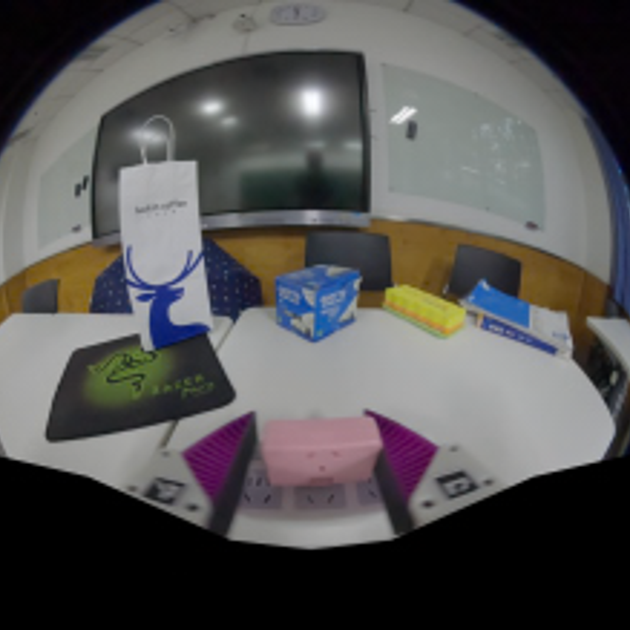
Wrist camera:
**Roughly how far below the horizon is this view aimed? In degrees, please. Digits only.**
24

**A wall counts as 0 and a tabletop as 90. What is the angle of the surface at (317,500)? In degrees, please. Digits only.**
90

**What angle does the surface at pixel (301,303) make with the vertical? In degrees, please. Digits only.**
2

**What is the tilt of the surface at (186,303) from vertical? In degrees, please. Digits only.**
1

